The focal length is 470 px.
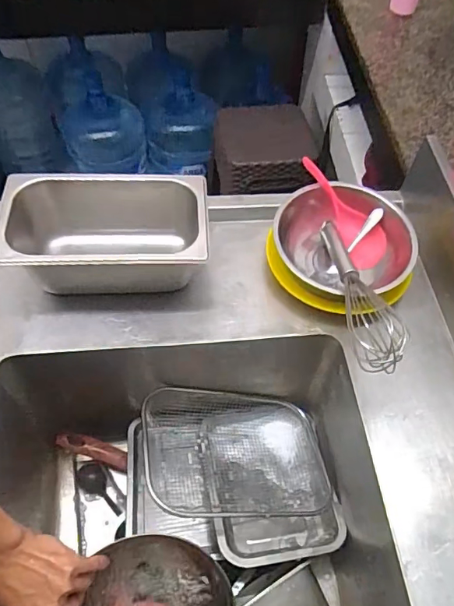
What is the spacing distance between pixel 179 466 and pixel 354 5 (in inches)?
46.26

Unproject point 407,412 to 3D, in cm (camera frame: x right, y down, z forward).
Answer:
(23.3, 14.2, 58.6)

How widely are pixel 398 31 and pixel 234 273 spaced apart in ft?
2.735

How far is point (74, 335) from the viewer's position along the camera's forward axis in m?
0.639

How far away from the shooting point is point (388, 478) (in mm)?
538

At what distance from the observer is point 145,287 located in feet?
2.223

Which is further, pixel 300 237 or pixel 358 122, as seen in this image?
pixel 358 122

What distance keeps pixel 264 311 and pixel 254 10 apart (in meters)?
1.059

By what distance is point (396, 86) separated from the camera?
3.276 ft

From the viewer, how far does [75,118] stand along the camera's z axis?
1.799 metres

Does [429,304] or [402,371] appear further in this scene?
[429,304]

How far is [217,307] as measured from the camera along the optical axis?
68.2 cm

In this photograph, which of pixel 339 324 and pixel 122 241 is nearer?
pixel 339 324

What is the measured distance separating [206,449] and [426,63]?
94.4cm

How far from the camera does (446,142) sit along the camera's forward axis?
89.6 cm

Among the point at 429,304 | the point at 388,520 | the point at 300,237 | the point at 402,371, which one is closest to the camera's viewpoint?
the point at 388,520

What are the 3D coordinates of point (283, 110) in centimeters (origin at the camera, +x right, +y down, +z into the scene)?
(18.3, -59.5, 154.6)

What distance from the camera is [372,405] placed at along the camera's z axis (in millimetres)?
599

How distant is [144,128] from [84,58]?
0.885 feet

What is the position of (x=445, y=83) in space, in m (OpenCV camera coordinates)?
(0.458, -0.453, 1.011)

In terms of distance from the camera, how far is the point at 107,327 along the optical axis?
2.127ft

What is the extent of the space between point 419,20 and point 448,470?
109.9 cm

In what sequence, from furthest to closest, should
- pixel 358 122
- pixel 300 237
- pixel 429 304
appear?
pixel 358 122 > pixel 300 237 > pixel 429 304
